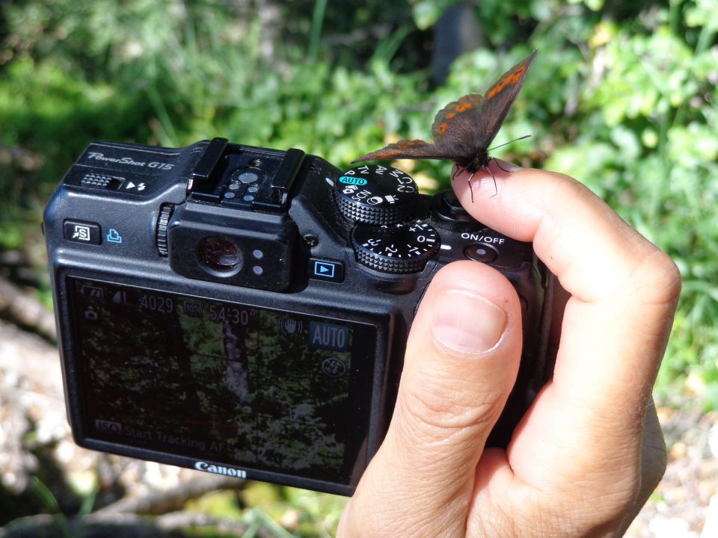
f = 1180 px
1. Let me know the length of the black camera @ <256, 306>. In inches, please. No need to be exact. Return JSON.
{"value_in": 4}
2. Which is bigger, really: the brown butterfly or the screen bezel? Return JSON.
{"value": "screen bezel"}
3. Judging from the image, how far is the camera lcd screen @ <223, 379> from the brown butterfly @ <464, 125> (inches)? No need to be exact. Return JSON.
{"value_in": 3}
